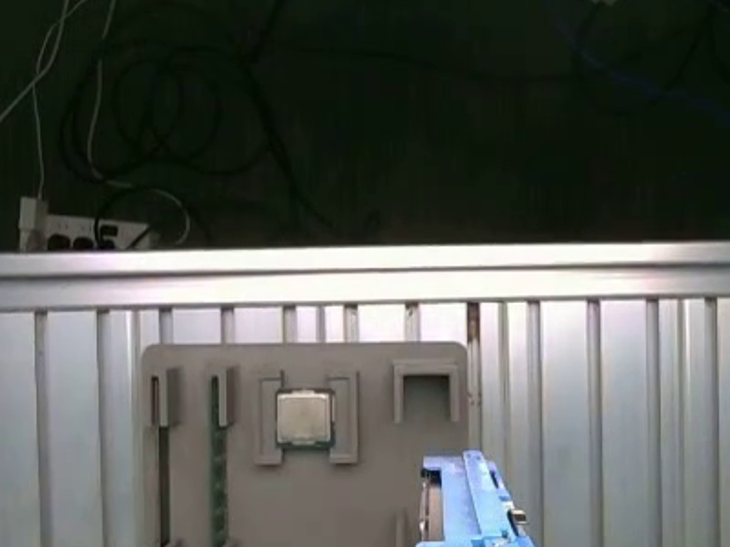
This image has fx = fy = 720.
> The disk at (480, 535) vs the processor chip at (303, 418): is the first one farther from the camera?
No
